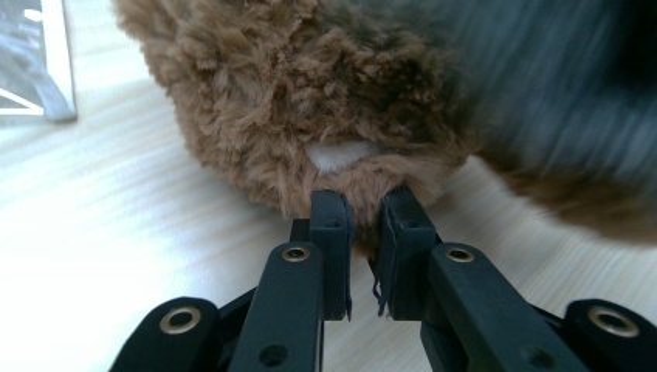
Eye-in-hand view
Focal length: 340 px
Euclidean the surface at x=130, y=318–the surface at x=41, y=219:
0.06 meters
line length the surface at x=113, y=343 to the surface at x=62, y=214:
0.06 meters
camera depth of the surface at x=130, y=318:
0.12 meters
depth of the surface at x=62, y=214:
0.14 meters
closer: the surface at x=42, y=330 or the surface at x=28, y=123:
the surface at x=42, y=330
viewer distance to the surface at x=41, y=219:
0.14 meters
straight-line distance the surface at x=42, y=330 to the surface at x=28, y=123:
0.11 meters
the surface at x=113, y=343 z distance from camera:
0.12 meters
